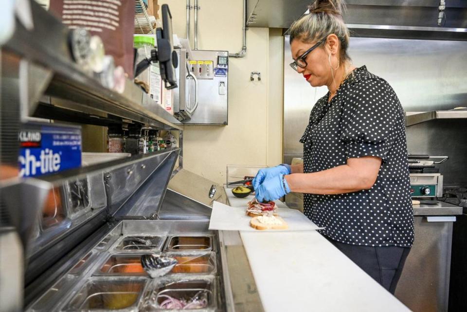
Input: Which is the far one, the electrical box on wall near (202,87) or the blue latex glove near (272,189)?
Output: The electrical box on wall is deeper.
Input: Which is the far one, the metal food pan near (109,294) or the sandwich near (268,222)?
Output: The sandwich is deeper.
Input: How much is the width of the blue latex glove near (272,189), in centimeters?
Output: 8.2 centimeters
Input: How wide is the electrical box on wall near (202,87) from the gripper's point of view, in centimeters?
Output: Approximately 31.1 centimeters.
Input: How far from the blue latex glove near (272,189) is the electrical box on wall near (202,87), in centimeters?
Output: About 104.3 centimeters, straight-line.
